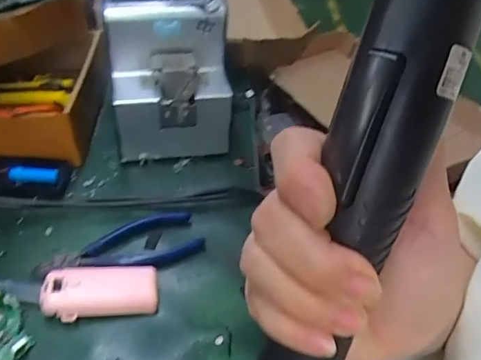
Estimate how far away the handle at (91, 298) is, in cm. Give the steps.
Edges: (39, 298), (158, 289)
True size ≈ 10.1 cm
Size in the image = √((158 - 39)² + (298 - 289)²) = 119 px
Focal length ≈ 470 px
Distance from the camera = focal length · true size / size in the image = 470 · 10.1 / 119 = 39.9 cm
